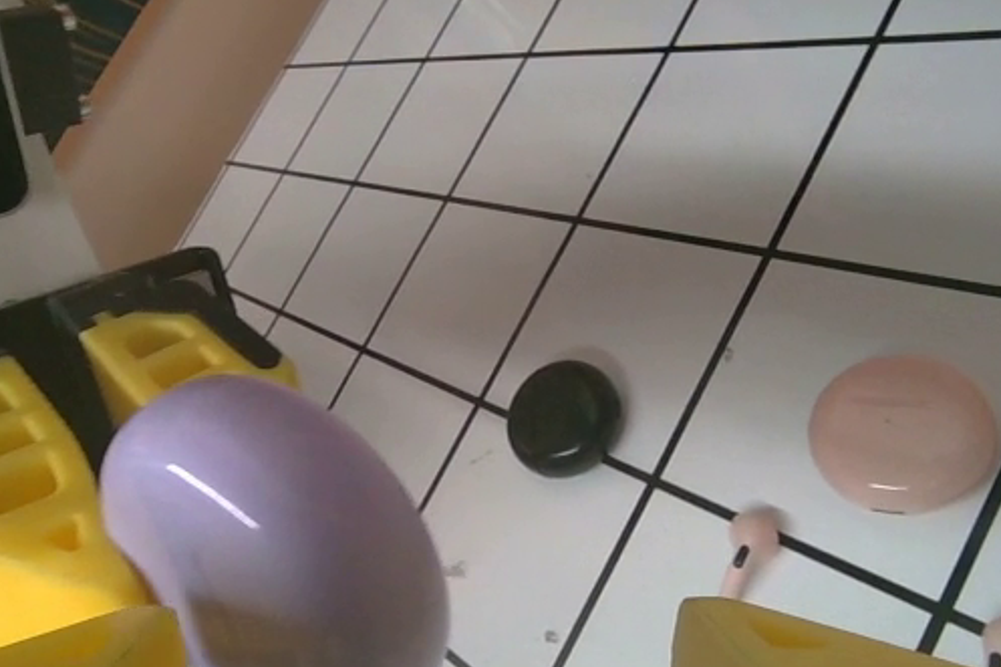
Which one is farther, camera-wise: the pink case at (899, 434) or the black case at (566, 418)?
the black case
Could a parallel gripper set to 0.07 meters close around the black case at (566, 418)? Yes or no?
yes
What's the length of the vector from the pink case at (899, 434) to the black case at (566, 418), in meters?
0.118 meters
